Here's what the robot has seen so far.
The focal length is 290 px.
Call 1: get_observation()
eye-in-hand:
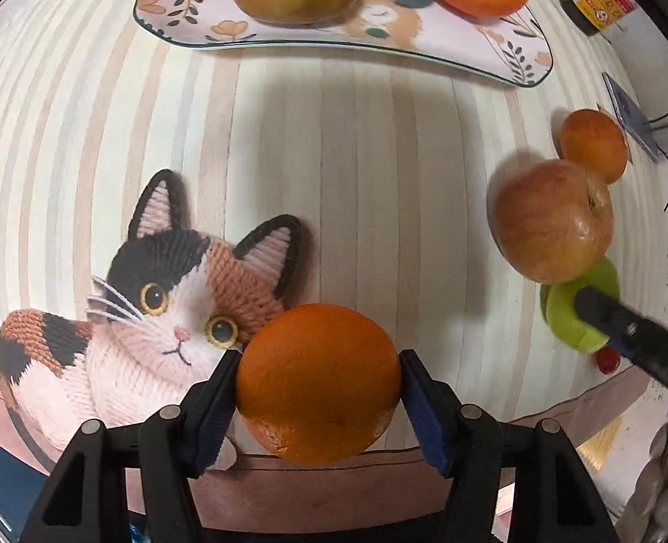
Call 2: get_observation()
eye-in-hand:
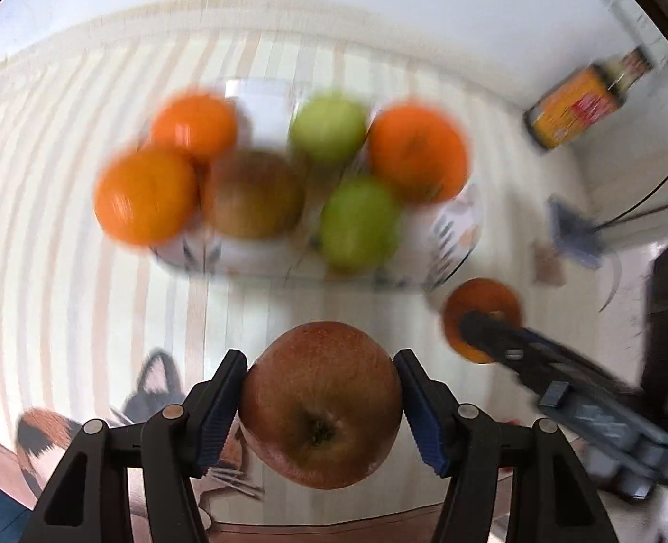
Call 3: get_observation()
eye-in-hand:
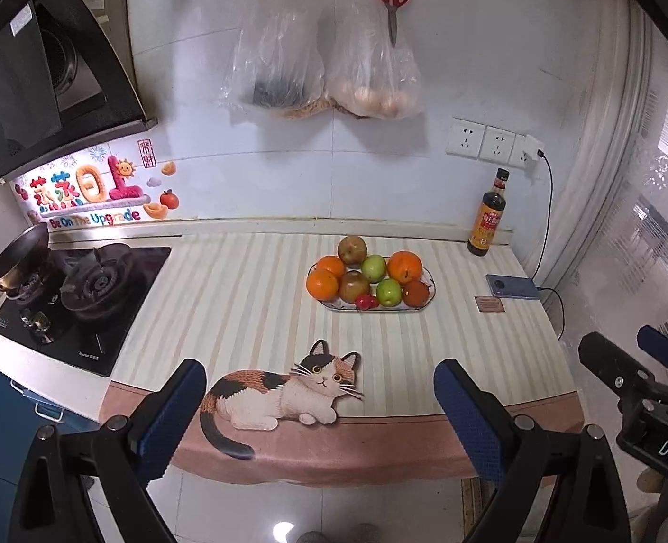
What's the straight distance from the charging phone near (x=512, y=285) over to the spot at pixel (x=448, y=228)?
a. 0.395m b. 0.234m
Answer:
b
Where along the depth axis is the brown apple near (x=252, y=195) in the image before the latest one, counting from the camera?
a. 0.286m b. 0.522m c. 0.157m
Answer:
c
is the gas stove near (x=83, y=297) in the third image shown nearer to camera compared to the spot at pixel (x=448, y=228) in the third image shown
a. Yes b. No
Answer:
a
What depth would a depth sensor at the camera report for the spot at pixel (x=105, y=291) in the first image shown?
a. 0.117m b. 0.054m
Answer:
a
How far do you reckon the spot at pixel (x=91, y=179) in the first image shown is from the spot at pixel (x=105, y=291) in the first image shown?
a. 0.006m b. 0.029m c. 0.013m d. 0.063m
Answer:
d
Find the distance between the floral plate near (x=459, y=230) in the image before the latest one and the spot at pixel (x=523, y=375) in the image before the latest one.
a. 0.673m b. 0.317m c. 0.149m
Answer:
c
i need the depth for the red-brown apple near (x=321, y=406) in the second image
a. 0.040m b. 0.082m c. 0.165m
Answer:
b
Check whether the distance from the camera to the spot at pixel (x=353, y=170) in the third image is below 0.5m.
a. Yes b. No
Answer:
b
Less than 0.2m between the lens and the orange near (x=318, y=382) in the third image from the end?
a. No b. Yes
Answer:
b
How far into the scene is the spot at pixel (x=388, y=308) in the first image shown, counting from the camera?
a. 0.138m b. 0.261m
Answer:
a
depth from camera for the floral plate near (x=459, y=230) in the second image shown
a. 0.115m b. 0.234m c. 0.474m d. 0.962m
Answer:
b
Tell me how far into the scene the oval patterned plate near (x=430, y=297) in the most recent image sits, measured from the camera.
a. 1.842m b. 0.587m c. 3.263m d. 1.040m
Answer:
b
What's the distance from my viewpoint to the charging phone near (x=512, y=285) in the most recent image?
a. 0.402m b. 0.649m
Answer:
b
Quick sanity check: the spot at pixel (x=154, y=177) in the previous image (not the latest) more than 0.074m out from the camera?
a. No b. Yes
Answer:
b
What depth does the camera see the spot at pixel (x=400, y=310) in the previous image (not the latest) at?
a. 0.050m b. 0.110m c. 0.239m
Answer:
c
